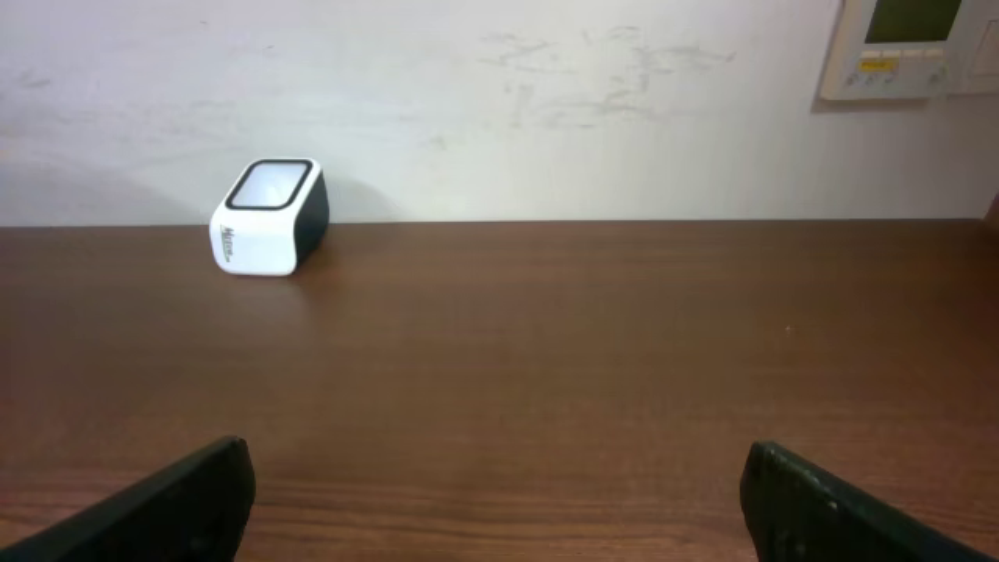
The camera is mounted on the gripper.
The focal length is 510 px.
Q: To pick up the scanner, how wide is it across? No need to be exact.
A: About 0.12 m
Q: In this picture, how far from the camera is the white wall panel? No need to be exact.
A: About 0.53 m
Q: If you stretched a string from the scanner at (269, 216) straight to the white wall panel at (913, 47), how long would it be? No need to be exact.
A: About 0.69 m
